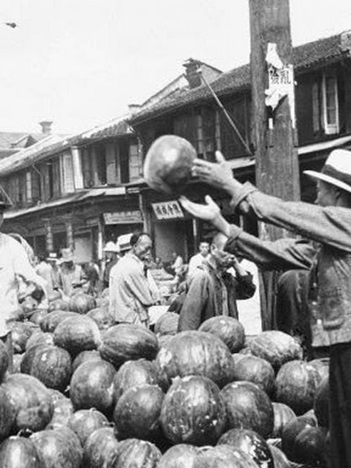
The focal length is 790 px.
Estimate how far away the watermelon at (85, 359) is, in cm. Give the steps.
Edges: (72, 365), (98, 351)
Physical size ~ 29.7 cm
Size in pixels = sqrt((98 - 72)**2 + (365 - 351)**2) = 30 px
Distance = focal length * physical size / size in pixels = 790 * 29.7 / 30 = 782.1 cm
